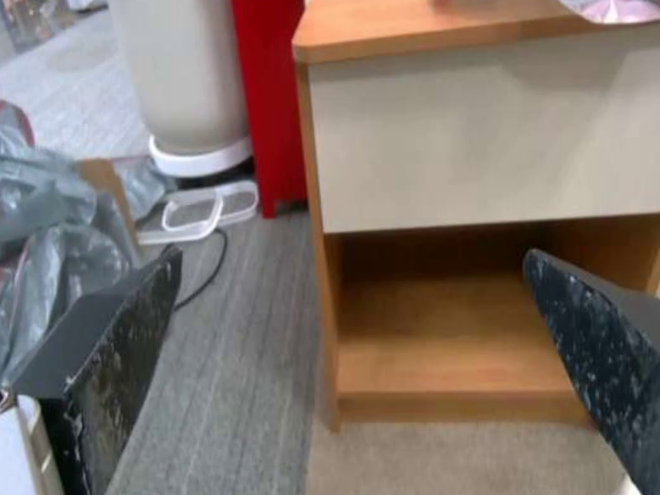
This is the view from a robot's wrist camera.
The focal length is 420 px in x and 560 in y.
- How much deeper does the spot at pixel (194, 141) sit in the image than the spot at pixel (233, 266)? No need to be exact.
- roughly 16 cm
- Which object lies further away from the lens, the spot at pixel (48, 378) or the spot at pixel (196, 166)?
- the spot at pixel (196, 166)
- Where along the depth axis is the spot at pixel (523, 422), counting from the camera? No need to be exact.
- roughly 61 cm
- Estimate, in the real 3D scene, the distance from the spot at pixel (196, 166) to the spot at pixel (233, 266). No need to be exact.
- roughly 30 cm
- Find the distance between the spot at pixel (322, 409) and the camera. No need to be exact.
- roughly 66 cm
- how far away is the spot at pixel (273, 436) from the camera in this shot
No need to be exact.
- roughly 63 cm
